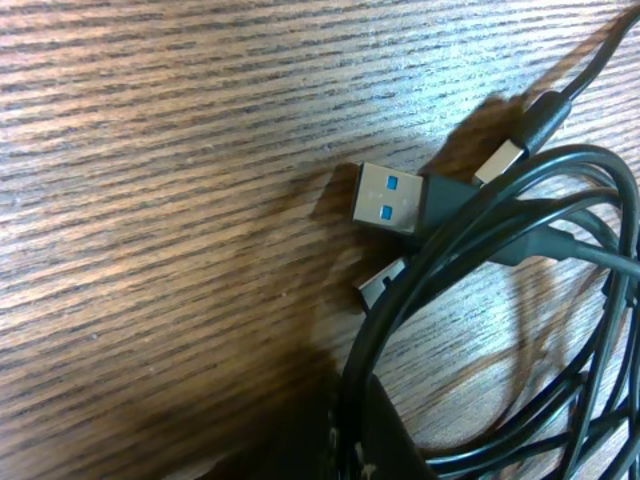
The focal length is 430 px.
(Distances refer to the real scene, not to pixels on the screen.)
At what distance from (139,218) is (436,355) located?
0.257 ft

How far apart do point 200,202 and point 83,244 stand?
0.019 m

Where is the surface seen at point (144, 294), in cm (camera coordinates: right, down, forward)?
(-2.9, 0.9, 7.5)

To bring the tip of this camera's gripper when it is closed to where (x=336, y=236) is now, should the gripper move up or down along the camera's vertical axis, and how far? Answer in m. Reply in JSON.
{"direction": "up", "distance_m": 0.035}

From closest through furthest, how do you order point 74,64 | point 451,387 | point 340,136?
point 74,64 → point 340,136 → point 451,387

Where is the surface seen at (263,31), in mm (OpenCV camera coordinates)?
(-9, -35, 73)

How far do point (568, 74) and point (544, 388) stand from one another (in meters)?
0.096

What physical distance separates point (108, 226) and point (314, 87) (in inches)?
1.65

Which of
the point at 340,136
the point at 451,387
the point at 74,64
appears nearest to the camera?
the point at 74,64

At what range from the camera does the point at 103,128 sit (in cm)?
6.7

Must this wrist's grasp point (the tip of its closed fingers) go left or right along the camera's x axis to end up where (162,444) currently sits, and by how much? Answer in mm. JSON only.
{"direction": "left", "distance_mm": 36}

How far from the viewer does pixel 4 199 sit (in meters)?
0.064

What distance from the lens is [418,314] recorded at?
104 millimetres

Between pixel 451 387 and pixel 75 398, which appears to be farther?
pixel 451 387

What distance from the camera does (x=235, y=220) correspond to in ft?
0.259

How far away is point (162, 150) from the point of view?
7.1 centimetres

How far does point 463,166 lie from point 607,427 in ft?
0.369

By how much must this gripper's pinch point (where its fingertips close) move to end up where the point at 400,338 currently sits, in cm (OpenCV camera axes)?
(1.3, -1.0, 0.8)

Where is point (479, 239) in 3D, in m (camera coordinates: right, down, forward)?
(0.034, 0.000, 0.089)

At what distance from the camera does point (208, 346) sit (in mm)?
83

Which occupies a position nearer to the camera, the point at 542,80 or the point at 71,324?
the point at 71,324

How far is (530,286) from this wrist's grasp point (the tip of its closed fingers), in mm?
64

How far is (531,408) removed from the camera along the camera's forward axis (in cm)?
13.1

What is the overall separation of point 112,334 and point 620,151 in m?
0.142

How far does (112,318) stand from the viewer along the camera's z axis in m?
0.074

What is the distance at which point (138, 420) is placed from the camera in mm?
80
